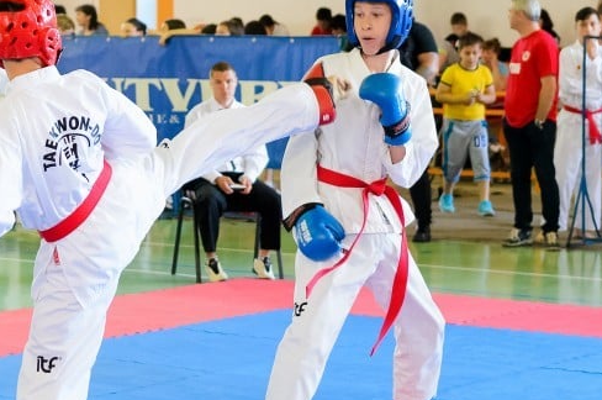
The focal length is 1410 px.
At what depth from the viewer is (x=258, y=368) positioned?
6612 mm

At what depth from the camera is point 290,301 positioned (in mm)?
8370

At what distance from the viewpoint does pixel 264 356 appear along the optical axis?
6.89 metres

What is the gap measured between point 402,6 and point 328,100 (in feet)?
1.41

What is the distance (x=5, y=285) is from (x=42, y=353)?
5.21 metres

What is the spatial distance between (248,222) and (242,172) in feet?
10.6

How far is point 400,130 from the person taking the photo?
464 centimetres

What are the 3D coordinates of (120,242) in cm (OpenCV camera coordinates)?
(-53, 12, 410)

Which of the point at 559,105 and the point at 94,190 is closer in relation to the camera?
the point at 94,190

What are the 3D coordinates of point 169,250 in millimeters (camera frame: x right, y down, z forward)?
(-1003, 381, 10751)

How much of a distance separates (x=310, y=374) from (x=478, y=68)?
8.88 metres

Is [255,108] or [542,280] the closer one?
[255,108]

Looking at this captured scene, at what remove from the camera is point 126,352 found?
22.7 feet

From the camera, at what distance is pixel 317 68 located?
4.81m

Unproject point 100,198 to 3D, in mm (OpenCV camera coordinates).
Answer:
(-583, -6, 4086)

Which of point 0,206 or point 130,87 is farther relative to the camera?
point 130,87

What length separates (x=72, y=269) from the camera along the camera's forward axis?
4008mm

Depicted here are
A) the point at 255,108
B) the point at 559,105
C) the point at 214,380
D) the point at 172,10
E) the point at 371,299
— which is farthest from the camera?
the point at 172,10

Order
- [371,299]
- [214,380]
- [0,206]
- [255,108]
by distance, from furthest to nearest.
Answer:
[371,299], [214,380], [255,108], [0,206]

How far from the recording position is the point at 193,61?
1170 cm

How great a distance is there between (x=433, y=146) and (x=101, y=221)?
1.36 m

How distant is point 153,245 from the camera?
36.3 feet

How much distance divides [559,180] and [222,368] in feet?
17.7
